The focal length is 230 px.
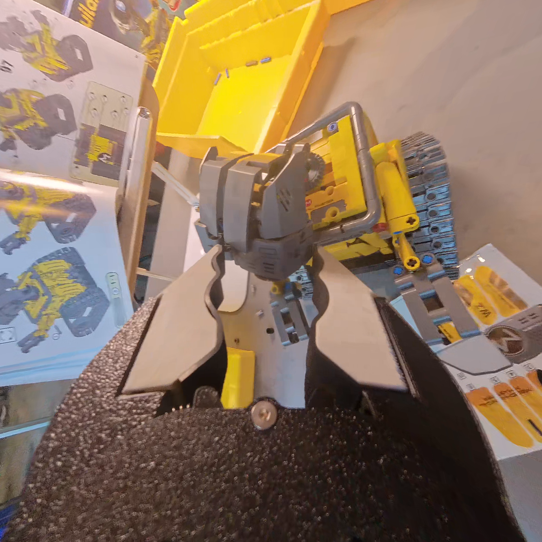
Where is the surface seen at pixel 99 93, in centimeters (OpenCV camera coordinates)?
(-18.0, -18.6, 23.9)

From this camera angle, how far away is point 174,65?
0.43 metres

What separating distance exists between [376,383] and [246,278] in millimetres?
284

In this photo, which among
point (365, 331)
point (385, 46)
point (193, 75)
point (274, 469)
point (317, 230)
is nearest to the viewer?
point (274, 469)

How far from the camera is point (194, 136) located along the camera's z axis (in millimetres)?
303

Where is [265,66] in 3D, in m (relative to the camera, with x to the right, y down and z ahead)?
(-0.010, -0.354, 0.394)

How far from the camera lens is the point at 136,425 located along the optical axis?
54mm

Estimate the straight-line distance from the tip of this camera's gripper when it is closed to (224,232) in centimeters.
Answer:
4.0

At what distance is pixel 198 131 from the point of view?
1.618ft

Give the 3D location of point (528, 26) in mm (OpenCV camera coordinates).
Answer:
(220, -208, 194)

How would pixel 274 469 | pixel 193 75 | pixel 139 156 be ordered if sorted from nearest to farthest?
pixel 274 469 → pixel 139 156 → pixel 193 75

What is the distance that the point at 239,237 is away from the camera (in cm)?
11.8

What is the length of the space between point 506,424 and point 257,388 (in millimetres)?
235

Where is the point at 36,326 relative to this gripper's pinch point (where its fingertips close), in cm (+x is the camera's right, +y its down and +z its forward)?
(-18.5, 5.8, 2.7)

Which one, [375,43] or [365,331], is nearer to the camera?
[365,331]

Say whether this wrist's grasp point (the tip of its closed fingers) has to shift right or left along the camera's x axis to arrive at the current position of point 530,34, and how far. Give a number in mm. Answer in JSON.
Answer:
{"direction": "right", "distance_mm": 219}

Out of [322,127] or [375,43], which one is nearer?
[322,127]

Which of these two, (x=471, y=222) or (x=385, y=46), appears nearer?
(x=471, y=222)

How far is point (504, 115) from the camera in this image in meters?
0.19

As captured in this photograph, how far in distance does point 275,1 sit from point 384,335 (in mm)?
438

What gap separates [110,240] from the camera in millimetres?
188

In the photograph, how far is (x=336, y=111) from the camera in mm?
157

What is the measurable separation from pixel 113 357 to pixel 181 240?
429 millimetres

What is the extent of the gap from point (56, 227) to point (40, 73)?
0.553ft

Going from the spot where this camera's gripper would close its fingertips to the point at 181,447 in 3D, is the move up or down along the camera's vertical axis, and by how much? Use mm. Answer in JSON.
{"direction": "down", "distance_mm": 51}

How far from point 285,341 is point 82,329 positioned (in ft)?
0.55

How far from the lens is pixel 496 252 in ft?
0.60
